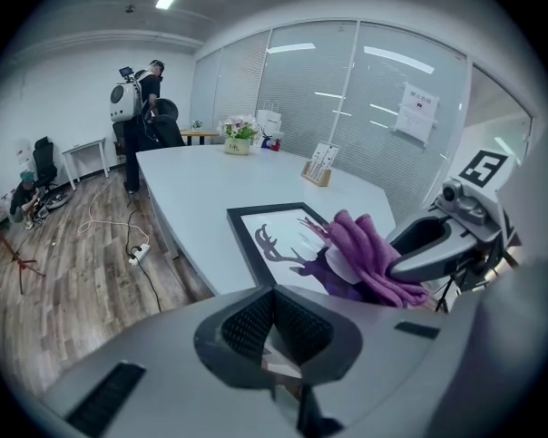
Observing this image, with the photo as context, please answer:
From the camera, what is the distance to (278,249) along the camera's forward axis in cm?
16.1

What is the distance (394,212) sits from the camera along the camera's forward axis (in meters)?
1.08

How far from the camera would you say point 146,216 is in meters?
1.12

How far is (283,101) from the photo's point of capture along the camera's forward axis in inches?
52.39

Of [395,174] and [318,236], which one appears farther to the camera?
[395,174]

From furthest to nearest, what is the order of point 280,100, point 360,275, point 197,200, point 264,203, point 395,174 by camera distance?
1. point 280,100
2. point 395,174
3. point 264,203
4. point 197,200
5. point 360,275

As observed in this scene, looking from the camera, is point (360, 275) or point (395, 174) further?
point (395, 174)

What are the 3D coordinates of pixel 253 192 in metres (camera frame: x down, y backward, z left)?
(-0.058, -0.295, 0.045)

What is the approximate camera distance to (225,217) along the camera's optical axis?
0.666 ft

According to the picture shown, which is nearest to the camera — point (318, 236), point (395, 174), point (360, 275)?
point (360, 275)

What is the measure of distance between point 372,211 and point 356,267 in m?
0.32

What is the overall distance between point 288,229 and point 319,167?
13.26 inches

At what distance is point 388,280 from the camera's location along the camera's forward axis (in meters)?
0.11

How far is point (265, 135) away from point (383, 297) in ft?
3.59

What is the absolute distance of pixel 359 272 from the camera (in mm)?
126

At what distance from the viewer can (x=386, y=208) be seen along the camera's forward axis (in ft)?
1.40

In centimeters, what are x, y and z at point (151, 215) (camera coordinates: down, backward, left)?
(-3.2, -114.6, 129.0)

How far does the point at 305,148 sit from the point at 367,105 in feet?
2.54

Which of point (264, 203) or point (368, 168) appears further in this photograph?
point (368, 168)

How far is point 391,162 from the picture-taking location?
95.9cm

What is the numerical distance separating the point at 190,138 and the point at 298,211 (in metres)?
2.80

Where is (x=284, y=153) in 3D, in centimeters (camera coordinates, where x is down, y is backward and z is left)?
(-46.1, -90.3, -7.4)

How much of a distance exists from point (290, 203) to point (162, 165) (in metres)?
0.42
